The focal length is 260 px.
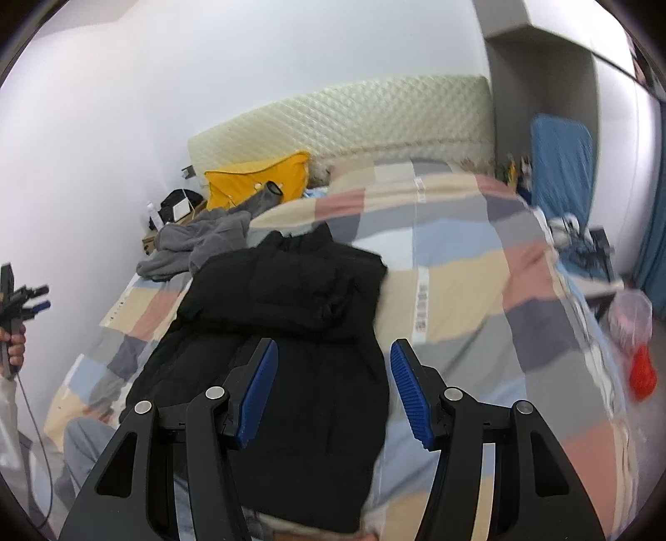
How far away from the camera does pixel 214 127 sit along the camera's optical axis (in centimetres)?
118.6

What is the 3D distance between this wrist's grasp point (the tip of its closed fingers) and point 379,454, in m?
0.28

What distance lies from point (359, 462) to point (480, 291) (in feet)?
1.38

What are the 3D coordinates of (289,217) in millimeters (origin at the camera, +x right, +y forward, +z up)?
(-156, 940, 227)

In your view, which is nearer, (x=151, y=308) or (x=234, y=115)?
(x=151, y=308)

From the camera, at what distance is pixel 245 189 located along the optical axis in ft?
4.06

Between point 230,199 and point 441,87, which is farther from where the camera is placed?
point 230,199

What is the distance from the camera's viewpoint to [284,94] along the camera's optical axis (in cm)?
108.7

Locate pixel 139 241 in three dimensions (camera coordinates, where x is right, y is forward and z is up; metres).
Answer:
(-1.335, 1.407, 0.248)

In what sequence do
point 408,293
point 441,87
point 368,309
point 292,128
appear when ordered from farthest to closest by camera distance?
point 292,128
point 441,87
point 408,293
point 368,309

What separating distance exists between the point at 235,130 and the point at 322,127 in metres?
0.50

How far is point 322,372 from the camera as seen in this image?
1.344 ft

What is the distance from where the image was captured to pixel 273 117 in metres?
1.12

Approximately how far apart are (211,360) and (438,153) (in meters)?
1.26

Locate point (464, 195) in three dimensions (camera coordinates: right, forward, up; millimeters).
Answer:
(474, 785, 289)

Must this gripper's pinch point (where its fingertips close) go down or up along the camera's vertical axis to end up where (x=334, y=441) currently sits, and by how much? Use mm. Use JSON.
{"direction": "down", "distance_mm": 198}

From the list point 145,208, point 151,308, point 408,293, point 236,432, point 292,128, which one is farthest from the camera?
point 145,208

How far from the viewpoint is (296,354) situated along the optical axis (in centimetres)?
43.7

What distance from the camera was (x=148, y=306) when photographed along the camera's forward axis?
30.67 inches

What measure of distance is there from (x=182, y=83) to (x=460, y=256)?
1.79 m

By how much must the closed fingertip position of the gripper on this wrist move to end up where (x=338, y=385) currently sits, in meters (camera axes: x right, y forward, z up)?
(0.011, 0.258, -0.137)

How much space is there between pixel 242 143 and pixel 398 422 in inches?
56.86

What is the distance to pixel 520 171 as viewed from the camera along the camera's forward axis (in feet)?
3.26

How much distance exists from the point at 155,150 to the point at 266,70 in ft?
3.38

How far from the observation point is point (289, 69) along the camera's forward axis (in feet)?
3.25

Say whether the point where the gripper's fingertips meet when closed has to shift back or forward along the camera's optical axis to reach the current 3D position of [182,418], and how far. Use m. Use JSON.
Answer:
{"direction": "back", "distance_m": 0.062}

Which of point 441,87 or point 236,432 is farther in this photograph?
point 441,87
